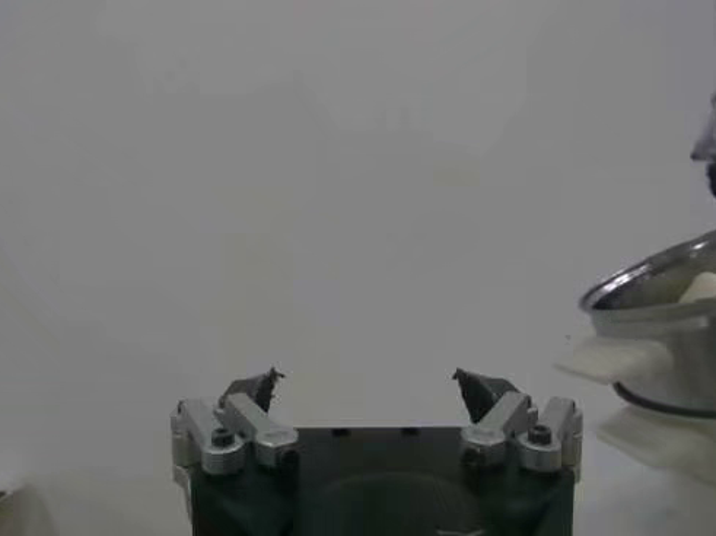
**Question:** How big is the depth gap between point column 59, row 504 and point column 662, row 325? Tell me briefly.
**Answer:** The range offset of point column 59, row 504 beyond point column 662, row 325 is 208 millimeters.

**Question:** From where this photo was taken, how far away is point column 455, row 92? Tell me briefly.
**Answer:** Looking through the camera, point column 455, row 92 is about 593 millimeters away.

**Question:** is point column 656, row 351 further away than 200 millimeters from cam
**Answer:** yes

